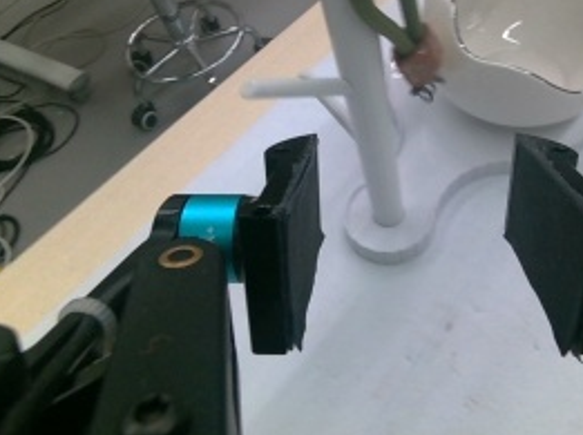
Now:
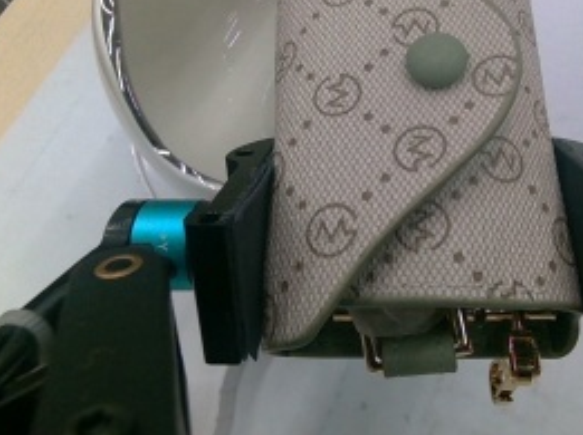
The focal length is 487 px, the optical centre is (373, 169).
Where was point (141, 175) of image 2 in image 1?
hidden
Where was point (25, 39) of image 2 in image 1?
[309, 36]
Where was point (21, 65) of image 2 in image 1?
[305, 49]
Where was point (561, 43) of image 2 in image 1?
out of view
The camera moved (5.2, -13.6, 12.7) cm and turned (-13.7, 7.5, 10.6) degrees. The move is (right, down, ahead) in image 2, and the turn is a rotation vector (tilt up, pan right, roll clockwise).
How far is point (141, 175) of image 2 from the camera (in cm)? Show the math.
Same point in image 1: hidden, so can't triangulate
Depth: about 22.2 cm
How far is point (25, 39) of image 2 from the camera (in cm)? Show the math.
Same point in image 1: (309, 36)
Lens distortion: small
With the camera's turn undone = (309, 36) rotated by (13.7, -7.5, -10.6) degrees = (194, -84)
Parallax in x = 194 - 25 = 169 px
Pixels from centre = 194 - 373 = -179 px
Depth = (focal length * move right - pixels from centre * move ahead) / parallax = (487 * 5.2 - (-179) * 12.7) / 169 = (2532.4 - (-2273.3)) / 169 = 4805.7 / 169 = 28.4 cm
